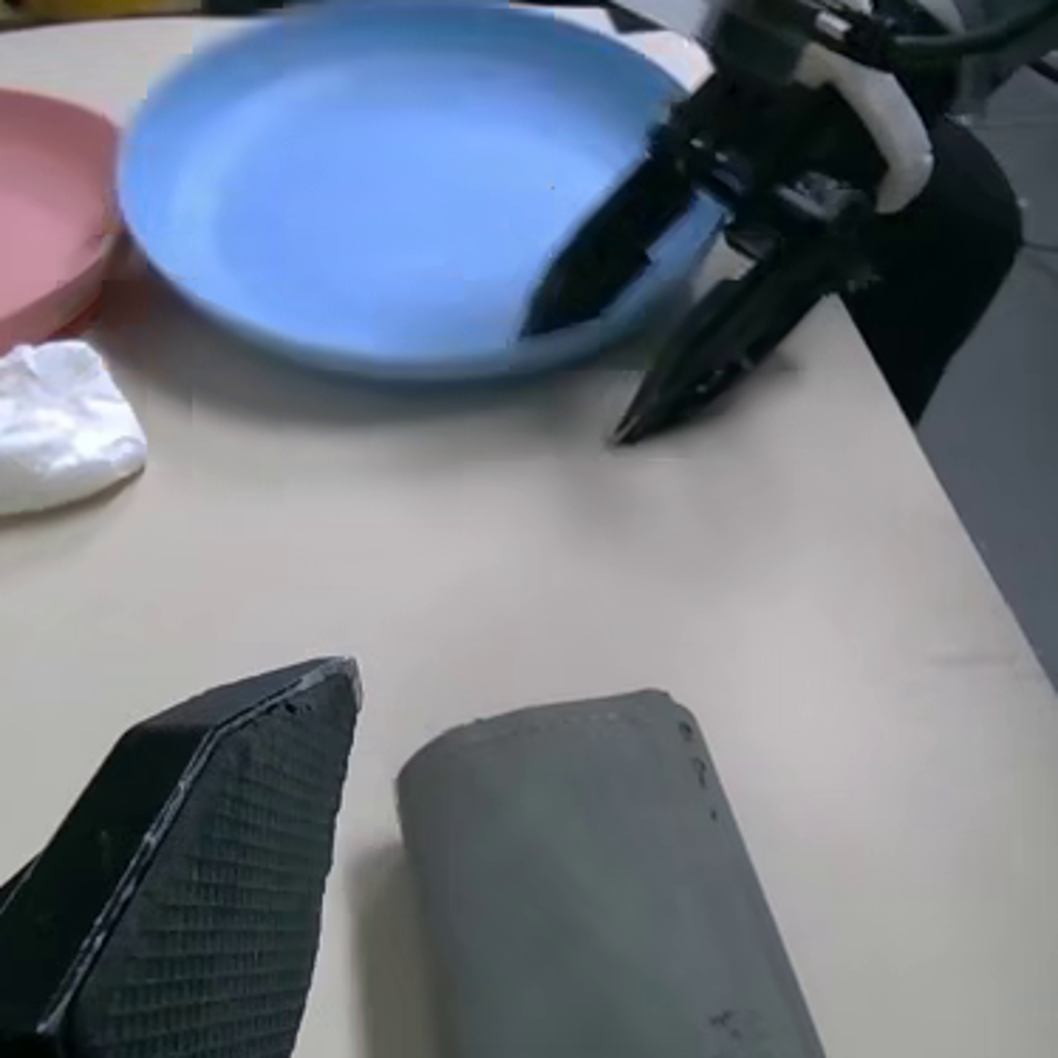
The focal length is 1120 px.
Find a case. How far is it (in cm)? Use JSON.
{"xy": [620, 994], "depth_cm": 16.7}
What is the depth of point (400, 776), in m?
0.203
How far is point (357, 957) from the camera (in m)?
0.202
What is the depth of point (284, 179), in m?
0.403
